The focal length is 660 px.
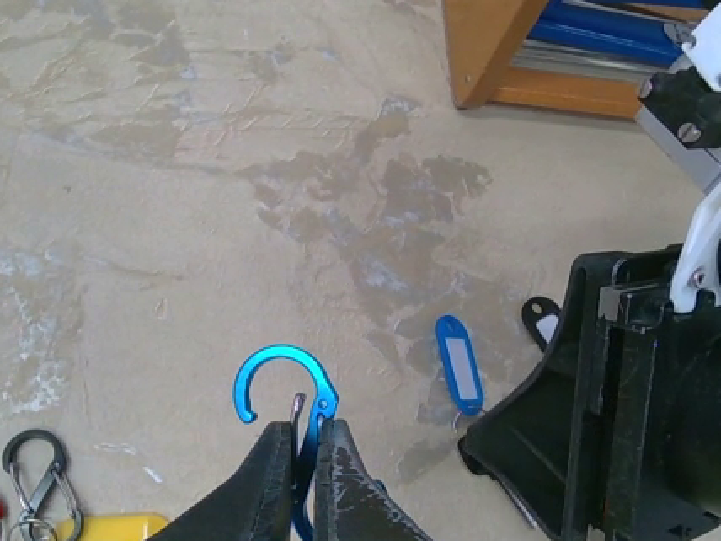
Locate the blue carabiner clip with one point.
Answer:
(287, 358)

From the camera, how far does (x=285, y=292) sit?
309 millimetres

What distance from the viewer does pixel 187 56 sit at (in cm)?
34.8

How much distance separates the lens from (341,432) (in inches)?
5.18

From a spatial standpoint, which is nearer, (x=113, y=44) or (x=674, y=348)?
(x=674, y=348)

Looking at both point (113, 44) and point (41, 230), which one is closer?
point (41, 230)

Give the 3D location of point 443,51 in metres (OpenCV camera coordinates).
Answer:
(0.048, -0.125, 0.388)

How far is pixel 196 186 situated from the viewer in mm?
320

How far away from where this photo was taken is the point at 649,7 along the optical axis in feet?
1.30

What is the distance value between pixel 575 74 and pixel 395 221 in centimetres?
13.9

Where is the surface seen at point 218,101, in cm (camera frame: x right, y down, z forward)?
(-7.3, -8.6, 34.2)

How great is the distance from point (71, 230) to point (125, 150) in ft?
0.16

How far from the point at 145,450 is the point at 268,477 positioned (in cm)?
18.6

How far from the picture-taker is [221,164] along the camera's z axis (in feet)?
1.08

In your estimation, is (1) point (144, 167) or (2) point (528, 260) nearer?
(1) point (144, 167)

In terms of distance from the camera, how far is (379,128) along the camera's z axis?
35.7 cm

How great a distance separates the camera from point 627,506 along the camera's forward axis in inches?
7.39
